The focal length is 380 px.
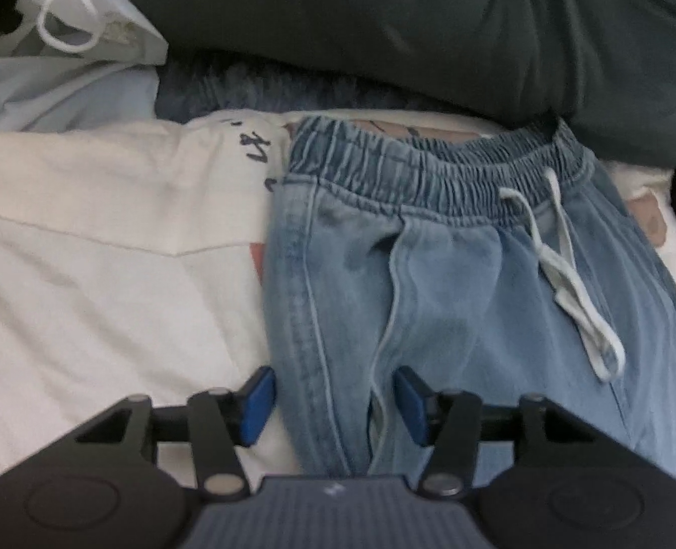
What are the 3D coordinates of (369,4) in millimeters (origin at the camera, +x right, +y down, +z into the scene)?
(20, -172, 191)

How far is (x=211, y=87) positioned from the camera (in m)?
0.22

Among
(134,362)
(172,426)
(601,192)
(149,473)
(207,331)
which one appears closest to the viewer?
(149,473)

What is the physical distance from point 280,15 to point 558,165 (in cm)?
27.0

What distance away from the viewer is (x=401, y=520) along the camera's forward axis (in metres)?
0.05

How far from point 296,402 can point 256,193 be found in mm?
101

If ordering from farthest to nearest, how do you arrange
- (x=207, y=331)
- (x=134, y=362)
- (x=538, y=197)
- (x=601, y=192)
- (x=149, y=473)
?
(x=601, y=192) → (x=538, y=197) → (x=207, y=331) → (x=134, y=362) → (x=149, y=473)

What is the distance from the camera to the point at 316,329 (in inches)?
6.09

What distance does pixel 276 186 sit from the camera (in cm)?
17.8

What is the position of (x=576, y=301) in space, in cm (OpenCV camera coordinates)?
(18.3, 1.9, 24.3)

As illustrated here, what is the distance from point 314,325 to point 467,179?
154 mm

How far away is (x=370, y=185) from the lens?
0.635ft

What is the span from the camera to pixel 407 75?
26.3 cm

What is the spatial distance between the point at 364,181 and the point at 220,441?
0.496 feet

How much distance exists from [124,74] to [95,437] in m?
0.21

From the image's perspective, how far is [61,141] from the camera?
0.417ft

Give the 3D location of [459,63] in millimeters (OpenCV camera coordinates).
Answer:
(96, -169, 250)

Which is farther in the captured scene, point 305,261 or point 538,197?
point 538,197

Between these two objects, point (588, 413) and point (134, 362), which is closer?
point (134, 362)

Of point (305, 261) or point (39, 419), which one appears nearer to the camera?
point (39, 419)

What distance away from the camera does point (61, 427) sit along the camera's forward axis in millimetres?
105

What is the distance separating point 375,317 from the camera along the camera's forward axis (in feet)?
0.53
